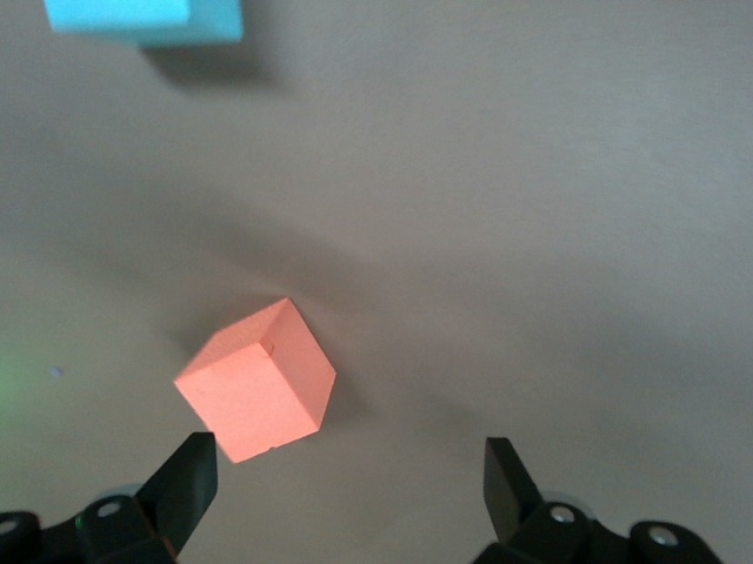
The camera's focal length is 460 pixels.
(1) If you numbered the pink block at (257,384) and the blue block at (139,22) from right to left, which would get number 1: the blue block at (139,22) or the pink block at (257,384)? Return JSON.
Solution: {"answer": "the pink block"}
(2) If a horizontal line swept down the image from its top edge, which would it touch first, the pink block at (257,384) or the blue block at (139,22)? Return JSON.
Solution: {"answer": "the blue block"}
(3) A puck slides from the blue block at (139,22) horizontally toward the left border of the image. Will it go over the image's central vertical line? Return JSON.
Solution: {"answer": "no"}
